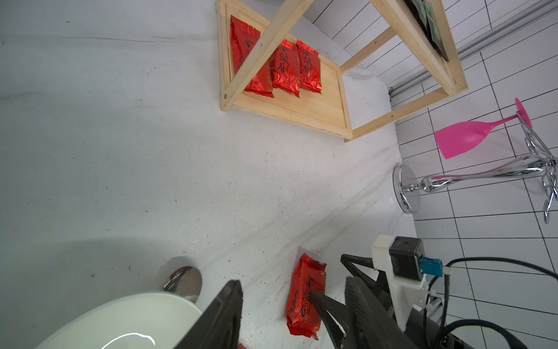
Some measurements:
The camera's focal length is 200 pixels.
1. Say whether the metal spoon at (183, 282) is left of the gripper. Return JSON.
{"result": true}
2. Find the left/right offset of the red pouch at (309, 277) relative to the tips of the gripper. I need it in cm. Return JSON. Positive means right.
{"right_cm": 3.1}
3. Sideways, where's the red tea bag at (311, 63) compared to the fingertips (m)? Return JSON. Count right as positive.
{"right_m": 0.044}
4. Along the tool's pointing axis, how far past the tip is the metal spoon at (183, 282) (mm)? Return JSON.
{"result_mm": 63}
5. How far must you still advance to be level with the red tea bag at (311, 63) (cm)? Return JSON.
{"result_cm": 35.7}
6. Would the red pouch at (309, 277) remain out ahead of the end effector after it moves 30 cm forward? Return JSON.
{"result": false}
